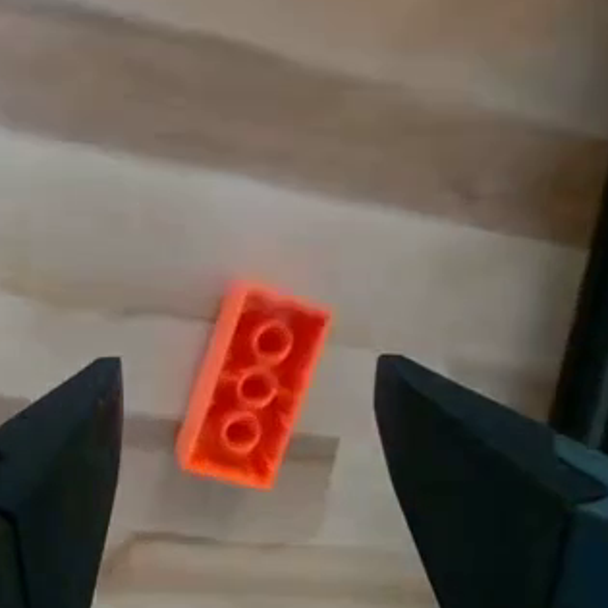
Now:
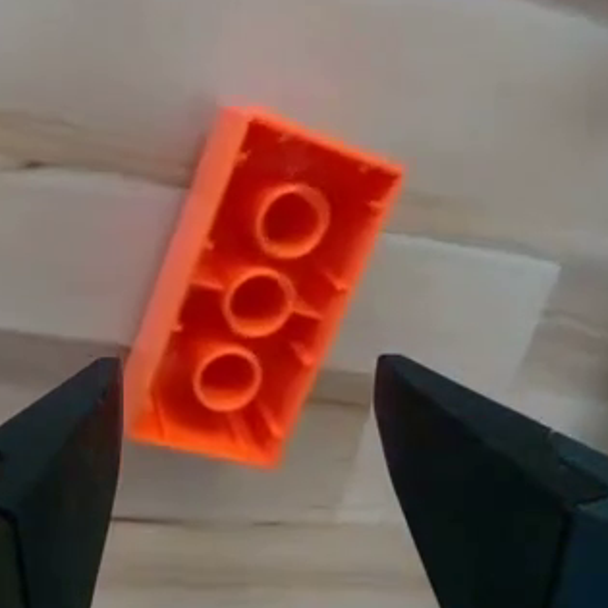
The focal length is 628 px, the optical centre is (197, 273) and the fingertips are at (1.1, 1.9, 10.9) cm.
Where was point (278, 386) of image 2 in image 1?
[270, 440]
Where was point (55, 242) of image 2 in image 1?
[139, 356]
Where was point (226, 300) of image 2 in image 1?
[239, 386]
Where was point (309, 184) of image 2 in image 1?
[282, 322]
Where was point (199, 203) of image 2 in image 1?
[222, 334]
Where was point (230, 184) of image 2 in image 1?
[238, 323]
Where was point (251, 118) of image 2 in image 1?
[248, 288]
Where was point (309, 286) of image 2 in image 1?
[284, 379]
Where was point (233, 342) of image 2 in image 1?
[244, 411]
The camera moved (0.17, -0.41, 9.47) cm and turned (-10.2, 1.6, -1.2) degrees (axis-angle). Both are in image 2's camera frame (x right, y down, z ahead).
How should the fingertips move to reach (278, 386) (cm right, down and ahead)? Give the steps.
Match in image 1: (270, 440)
Lens distortion: small
Without the rotation = (270, 440) rotated by (10.2, -1.6, 1.2) degrees = (248, 325)
Parallax in y = 325 - 386 = -61 px
Pixels from centre = 325 - 273 = 52 px
Depth = (focal length * move down - pixels from centre * move ahead) / parallax = (628 * (-0.41) - 52 * 9.47) / (-61) = (-257.48 - 492.44) / (-61) = -749.92 / (-61) = 12.3 cm
Right of the camera = (x - centre x) * depth / focal length = (278 - 197) * 12.3 / 628 = 1.6 cm
Down from the camera = (y - centre y) * depth / focal length = (386 - 273) * 12.3 / 628 = 2.2 cm
Offset = (right, down, depth) - fingertips = (1.6, 2.2, 12.3) - (1.1, 1.9, 10.9) = (0.5, 0.3, 1.4) cm
If I closed now, would that point be between the fingertips? maybe
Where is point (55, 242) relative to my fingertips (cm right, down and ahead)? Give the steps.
Match in image 1: (139, 356)
Lens distortion: small
Without the rotation = (139, 356) rotated by (10.2, -1.6, 1.2) degrees = (121, 242)
Parallax in x = 121 - 55 = 66 px
Pixels from centre = 121 - 197 = -76 px
Depth = (focal length * move right - pixels from centre * move ahead) / parallax = (628 * 0.17 - (-76) * 9.47) / 66 = (106.76 - (-719.72)) / 66 = 826.48 / 66 = 12.5 cm
Right of the camera = (x - centre x) * depth / focal length = (55 - 197) * 12.5 / 628 = -2.8 cm
Down from the camera = (y - centre y) * depth / focal length = (242 - 273) * 12.5 / 628 = -0.6 cm
Offset = (right, down, depth) - fingertips = (-2.8, -0.6, 12.5) - (1.1, 1.9, 10.9) = (-3.9, -2.5, 1.6) cm
If I closed now, would that point be between the fingertips? no
